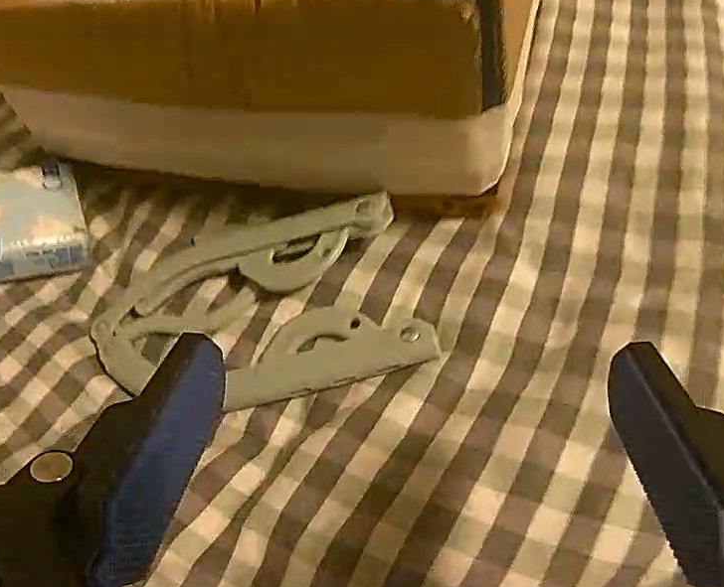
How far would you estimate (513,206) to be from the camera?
221mm

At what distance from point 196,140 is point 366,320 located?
8.9 centimetres

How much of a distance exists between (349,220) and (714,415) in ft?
0.510

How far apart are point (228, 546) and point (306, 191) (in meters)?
0.132

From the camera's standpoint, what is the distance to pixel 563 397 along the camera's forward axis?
172 mm

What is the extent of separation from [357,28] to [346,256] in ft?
0.305

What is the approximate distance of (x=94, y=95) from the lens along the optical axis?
0.206 metres

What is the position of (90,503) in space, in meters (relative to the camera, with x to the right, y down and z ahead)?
(-0.036, 0.029, 0.074)

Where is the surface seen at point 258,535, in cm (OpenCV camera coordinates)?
(-3.2, 7.4, 17.5)

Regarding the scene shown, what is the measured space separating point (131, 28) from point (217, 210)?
96 mm

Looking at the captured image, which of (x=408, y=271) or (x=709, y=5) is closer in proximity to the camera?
(x=408, y=271)

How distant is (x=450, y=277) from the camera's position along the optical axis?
21.1cm

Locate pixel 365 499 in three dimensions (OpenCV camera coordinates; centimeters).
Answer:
(0.0, 6.0, 17.2)

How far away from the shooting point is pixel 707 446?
0.259 feet

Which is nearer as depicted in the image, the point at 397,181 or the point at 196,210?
the point at 397,181

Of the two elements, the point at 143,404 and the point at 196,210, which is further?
the point at 196,210

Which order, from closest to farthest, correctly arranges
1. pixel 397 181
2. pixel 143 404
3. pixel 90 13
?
pixel 143 404
pixel 90 13
pixel 397 181

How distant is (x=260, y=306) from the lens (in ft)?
0.730

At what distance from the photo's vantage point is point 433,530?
160 mm

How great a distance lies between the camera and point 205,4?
0.157 meters

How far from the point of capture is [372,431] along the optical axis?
0.606 feet

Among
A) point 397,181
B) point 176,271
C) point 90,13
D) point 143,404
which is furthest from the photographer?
point 176,271

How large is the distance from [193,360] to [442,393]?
100mm
